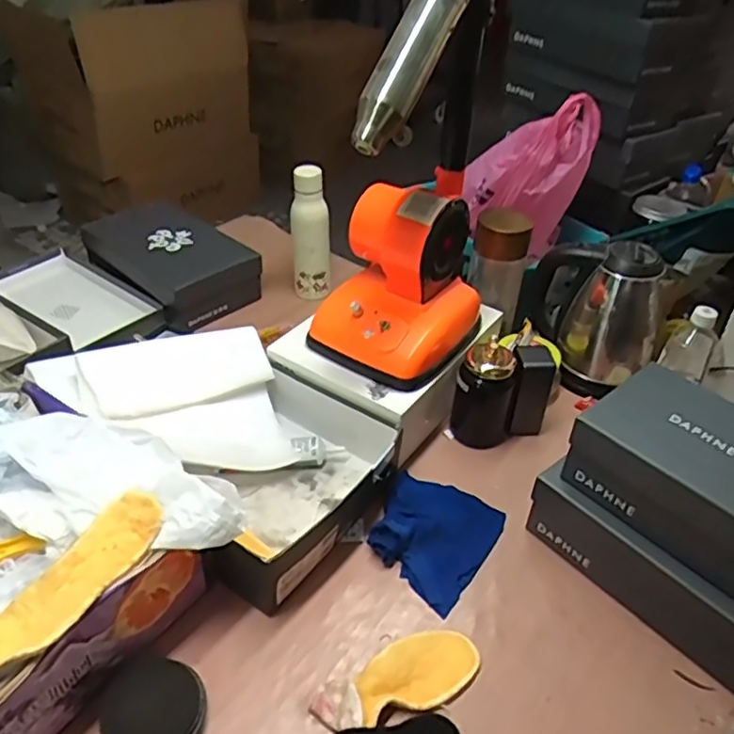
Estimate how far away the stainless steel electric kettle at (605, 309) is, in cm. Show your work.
Edge pixels: (596, 245), (596, 398)
Real span ≈ 23.8 cm
Span in pixels = 398 - 245 = 153 px
Focal length ≈ 660 px
Depth = focal length * real span / span in pixels = 660 * 23.8 / 153 = 102.7 cm
